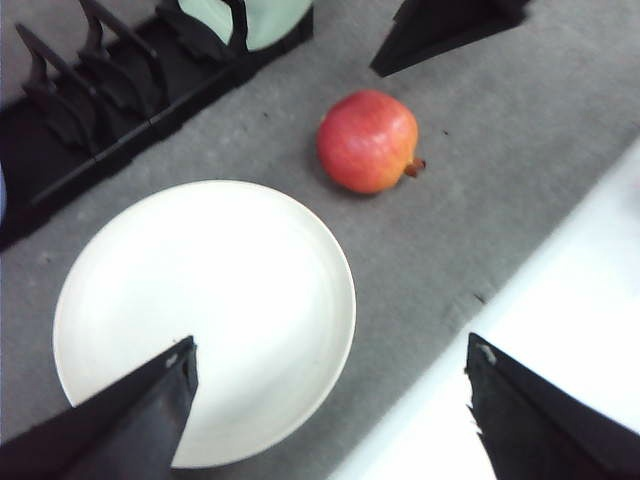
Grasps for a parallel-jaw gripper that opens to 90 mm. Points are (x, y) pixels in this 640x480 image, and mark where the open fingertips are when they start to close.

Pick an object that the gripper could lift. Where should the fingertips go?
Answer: [[311, 136], [420, 154]]

